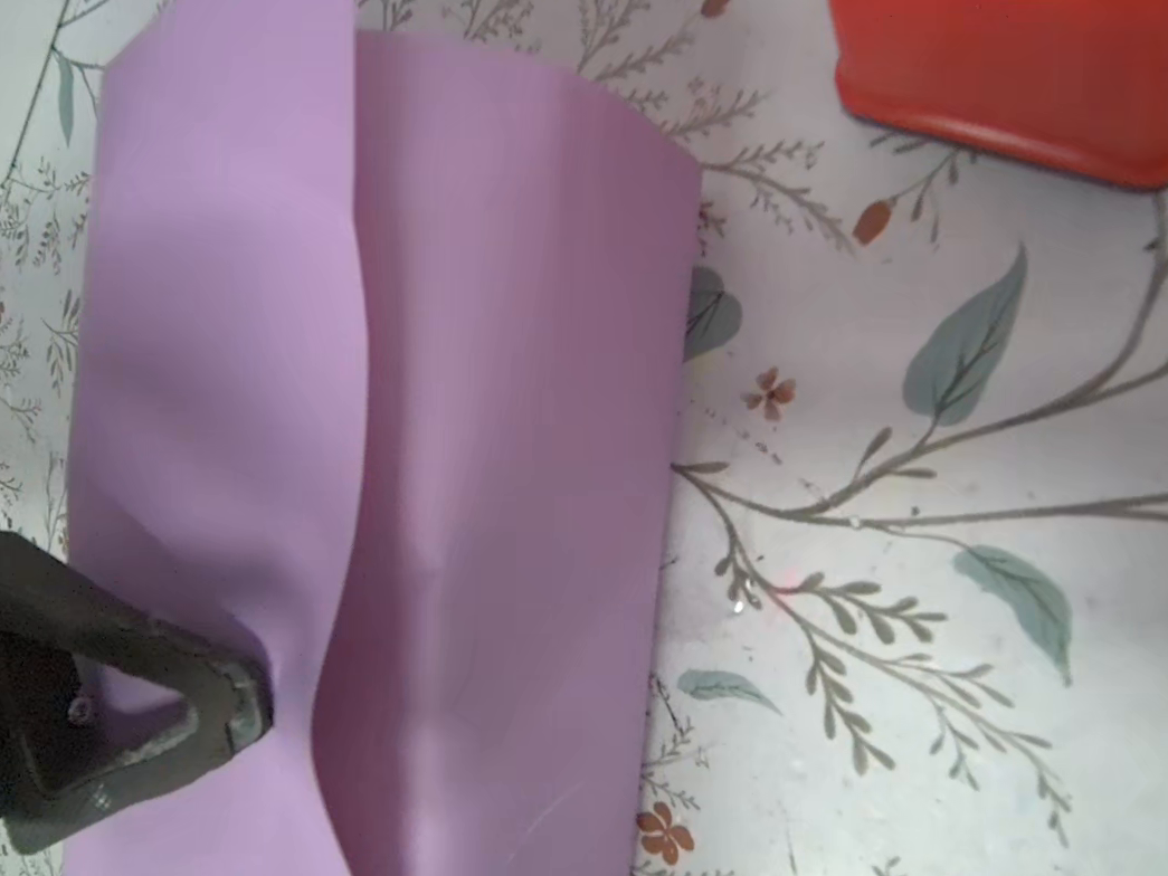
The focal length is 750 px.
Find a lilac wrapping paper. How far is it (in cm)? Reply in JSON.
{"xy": [390, 231], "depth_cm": 11.8}
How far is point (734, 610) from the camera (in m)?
0.174
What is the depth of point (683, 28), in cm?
17.5
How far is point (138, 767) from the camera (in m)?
0.151
